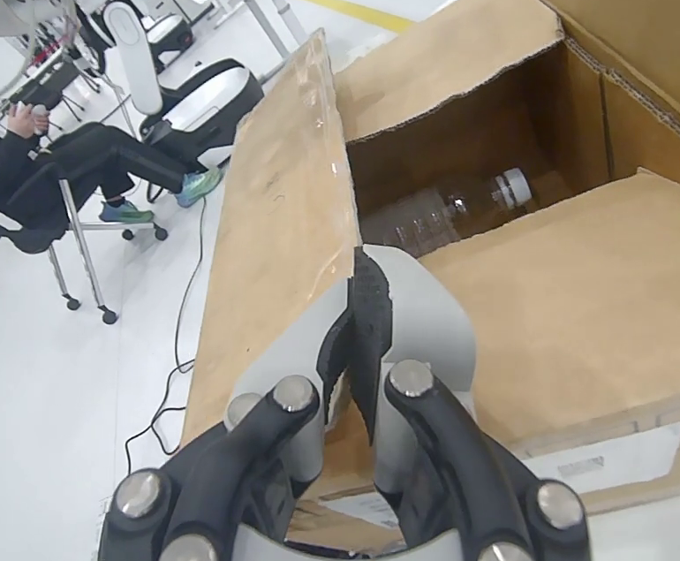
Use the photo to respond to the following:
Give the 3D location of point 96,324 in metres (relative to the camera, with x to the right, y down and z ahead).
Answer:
(-1.151, 0.208, 2.000)

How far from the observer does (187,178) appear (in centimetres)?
219.9

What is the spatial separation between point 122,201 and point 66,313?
65.1cm

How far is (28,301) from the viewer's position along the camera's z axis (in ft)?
8.567

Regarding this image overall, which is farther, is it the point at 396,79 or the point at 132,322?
the point at 132,322

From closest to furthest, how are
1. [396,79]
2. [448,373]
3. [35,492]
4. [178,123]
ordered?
1. [448,373]
2. [396,79]
3. [35,492]
4. [178,123]

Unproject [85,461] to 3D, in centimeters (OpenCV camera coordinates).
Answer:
(-92.0, 64.8, 150.9)

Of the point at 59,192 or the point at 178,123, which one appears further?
the point at 178,123

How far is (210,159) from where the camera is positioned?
223.3cm

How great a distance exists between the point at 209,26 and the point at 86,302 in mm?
3390

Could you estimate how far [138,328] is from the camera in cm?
179.7

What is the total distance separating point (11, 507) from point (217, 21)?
4.324m

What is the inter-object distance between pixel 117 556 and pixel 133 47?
2352mm

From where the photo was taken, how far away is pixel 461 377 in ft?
0.310

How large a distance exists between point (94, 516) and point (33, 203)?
48.85 inches

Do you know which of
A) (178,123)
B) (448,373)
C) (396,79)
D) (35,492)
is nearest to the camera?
(448,373)

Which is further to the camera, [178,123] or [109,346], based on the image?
[178,123]

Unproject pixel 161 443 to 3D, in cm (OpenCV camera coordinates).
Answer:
(-57.9, 52.1, 135.4)

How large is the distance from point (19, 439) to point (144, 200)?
54.04 inches

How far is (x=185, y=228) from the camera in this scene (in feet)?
6.889

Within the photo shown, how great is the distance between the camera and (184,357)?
5.019 ft

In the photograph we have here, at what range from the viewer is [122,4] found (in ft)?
5.783

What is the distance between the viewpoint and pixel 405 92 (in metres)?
0.259
